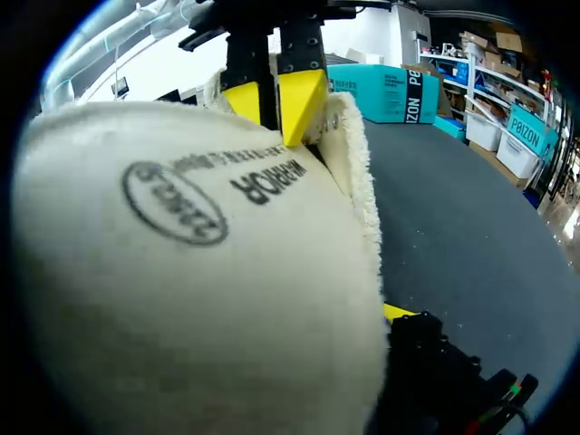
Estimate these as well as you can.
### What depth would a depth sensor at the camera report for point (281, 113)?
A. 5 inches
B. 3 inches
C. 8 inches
B

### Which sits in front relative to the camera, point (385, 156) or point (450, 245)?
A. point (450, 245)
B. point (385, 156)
A

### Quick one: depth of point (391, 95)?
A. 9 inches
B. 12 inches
B

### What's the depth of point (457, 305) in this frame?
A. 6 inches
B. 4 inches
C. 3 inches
B

